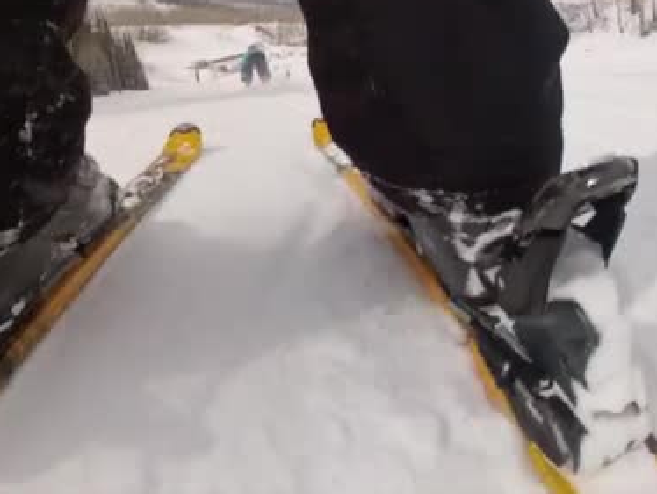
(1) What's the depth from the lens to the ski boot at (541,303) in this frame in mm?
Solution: Around 617 millimeters.
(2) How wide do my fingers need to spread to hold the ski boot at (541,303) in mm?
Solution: Around 118 millimeters.
